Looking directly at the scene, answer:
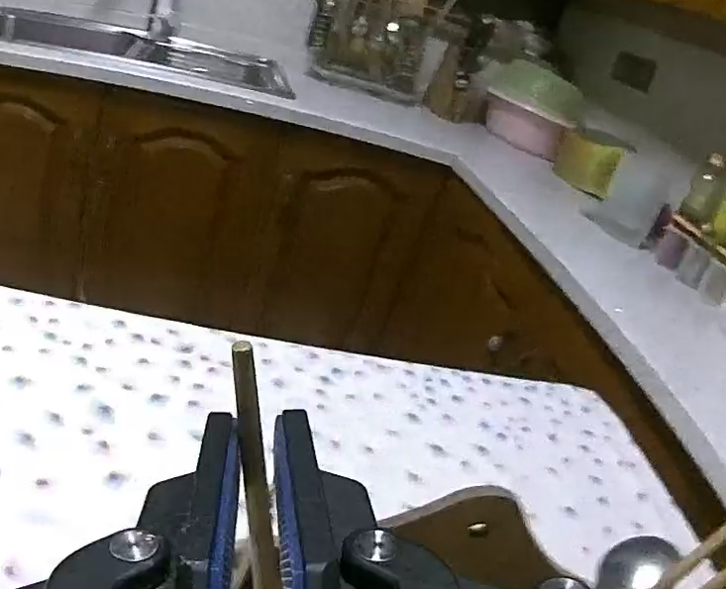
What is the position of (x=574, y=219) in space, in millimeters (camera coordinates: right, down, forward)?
(407, -137, 1109)

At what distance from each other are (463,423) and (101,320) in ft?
1.05

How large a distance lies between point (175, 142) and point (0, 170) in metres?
0.37

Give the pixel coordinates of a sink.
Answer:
[109, 45]

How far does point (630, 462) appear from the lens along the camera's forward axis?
0.55 metres

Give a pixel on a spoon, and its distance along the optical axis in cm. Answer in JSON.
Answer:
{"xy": [638, 559], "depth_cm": 20.8}

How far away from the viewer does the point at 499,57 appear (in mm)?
1658

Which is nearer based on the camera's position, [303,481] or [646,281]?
[303,481]

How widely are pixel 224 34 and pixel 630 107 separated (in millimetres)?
1105

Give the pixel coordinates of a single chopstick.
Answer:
(246, 386)

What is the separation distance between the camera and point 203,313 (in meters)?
1.31

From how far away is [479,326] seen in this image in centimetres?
104.3

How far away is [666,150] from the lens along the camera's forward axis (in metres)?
1.35

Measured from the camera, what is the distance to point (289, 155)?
3.837ft

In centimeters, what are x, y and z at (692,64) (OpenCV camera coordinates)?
(84.1, -54.2, 127.8)

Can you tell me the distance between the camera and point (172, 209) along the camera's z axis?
3.833ft

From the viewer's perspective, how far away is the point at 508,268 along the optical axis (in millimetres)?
990

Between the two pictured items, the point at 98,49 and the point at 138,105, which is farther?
the point at 98,49

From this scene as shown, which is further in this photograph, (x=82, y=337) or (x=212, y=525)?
(x=82, y=337)

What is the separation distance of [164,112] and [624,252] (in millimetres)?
887
